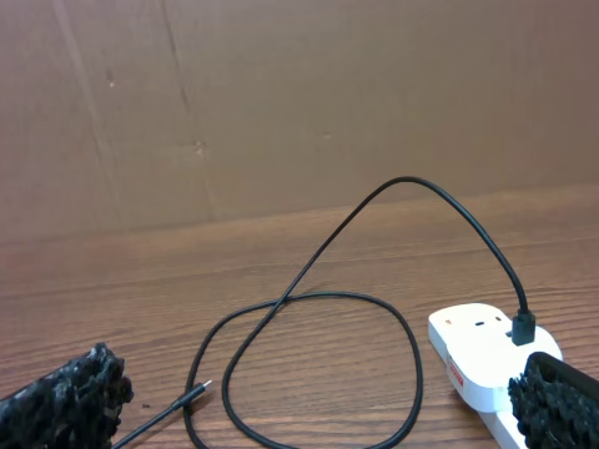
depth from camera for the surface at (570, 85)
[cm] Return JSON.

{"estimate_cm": 54.4}

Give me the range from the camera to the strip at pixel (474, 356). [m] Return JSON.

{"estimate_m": 0.255}

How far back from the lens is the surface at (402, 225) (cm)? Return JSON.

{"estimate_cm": 55.1}

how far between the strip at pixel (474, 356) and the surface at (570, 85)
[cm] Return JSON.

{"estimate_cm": 48.7}

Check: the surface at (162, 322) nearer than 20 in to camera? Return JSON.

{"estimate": true}

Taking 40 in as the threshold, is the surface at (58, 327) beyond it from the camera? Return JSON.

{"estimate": false}

